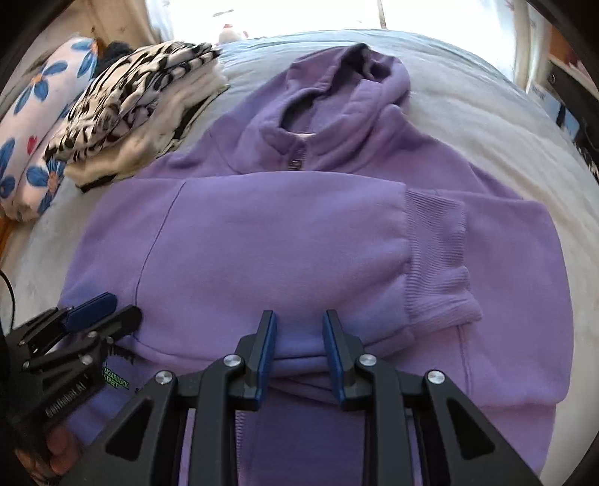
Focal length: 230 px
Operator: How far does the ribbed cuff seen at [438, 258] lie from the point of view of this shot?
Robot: Looks like 13.0cm.
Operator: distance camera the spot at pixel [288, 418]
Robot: Maybe 10.5cm.
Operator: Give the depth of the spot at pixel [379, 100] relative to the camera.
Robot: 17.4cm.
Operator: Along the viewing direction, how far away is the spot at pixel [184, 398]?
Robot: It's about 6.2cm away.
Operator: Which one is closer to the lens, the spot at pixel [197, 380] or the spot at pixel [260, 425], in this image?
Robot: The nearer one is the spot at pixel [197, 380].
